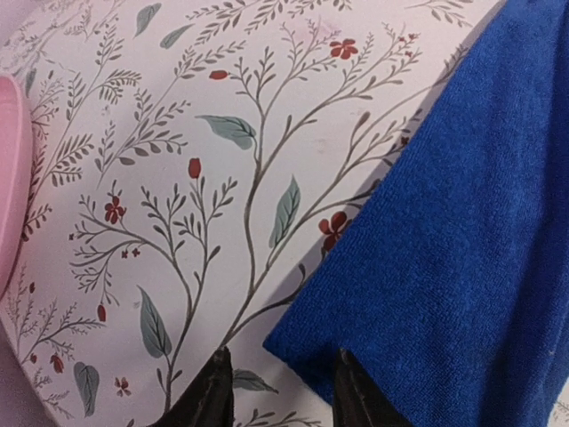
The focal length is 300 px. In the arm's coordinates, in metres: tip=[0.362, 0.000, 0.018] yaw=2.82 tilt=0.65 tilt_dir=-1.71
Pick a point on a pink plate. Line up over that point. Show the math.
Pink plate: pixel (20, 155)
Going straight down, the gripper lands at: (288, 352)
Gap right in the image ≈ -0.145 m
Gap up in the image ≈ 0.087 m
Image right, in the arm's axes = (cos(yaw), sin(yaw)) = (cos(2.82), sin(2.82)) = (-0.949, 0.316)
Image up, in the arm's axes = (-sin(yaw), cos(yaw)) = (-0.316, -0.949)
Move = gap right * image right + gap up * image up = -0.145 * (-0.949, 0.316) + 0.087 * (-0.316, -0.949) = (0.110, -0.128) m
Target = tip + move = (0.362, 0.000) + (0.110, -0.128) = (0.472, -0.128) m
Length of the move = sqrt(0.110^2 + (-0.128)^2) = 0.169 m
Lined up before the move (within 0.02 m)? 0.169 >= 0.02, so no
